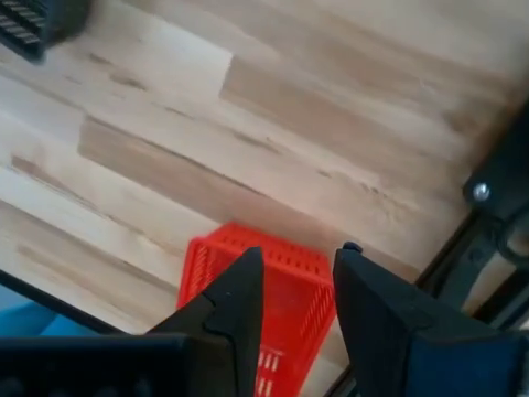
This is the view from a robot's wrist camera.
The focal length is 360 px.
**Question:** Checking alignment with the black basket at column 29, row 23: does the arm go left or right? Tell me briefly.
**Answer:** The answer is left.

**Question:** How far must the end effector move forward until its tips are level with the red basket at column 300, row 309? Tell me briefly.
**Answer:** Looks like 17.4 cm.

**Question:** How much approach distance remains between the fingertips and the black basket at column 29, row 23? Tell me briefly.
**Answer:** 16.7 cm ahead.

